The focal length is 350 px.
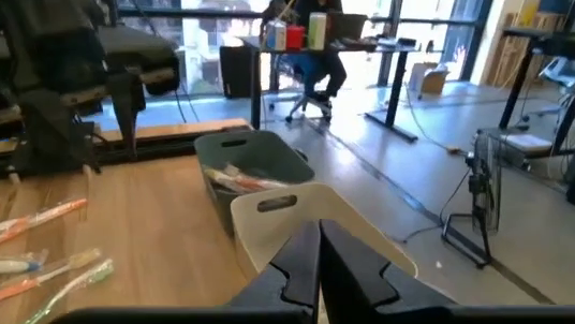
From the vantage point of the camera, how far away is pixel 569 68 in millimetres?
3369

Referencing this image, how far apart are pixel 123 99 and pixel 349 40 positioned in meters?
2.486

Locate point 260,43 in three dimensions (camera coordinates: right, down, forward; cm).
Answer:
(-18.7, -81.5, 240.7)

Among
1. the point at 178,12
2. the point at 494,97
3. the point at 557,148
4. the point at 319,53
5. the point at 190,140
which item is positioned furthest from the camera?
the point at 494,97

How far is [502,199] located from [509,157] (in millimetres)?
674

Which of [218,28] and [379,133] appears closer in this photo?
[379,133]

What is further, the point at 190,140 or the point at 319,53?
the point at 319,53

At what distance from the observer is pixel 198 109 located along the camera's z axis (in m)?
3.411

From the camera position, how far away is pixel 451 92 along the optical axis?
469.7 centimetres

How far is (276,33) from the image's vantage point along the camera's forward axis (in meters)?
2.281

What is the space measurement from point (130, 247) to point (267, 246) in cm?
17.9

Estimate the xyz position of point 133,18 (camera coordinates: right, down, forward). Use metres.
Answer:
(-1.414, -1.315, 3.206)

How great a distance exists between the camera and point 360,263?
0.239 ft

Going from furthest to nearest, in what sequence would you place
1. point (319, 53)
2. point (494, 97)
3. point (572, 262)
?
point (494, 97)
point (319, 53)
point (572, 262)

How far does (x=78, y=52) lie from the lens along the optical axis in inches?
11.98

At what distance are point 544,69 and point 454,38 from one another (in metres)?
1.321

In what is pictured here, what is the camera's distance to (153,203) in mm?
543

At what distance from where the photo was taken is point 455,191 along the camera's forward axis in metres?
2.334

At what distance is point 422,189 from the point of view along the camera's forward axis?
2349 millimetres

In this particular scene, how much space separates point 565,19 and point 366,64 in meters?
2.091

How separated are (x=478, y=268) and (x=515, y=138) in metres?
1.697

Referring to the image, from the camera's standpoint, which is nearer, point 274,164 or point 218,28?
point 274,164

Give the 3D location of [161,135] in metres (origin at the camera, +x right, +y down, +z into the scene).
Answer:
(-0.275, -0.057, 0.759)
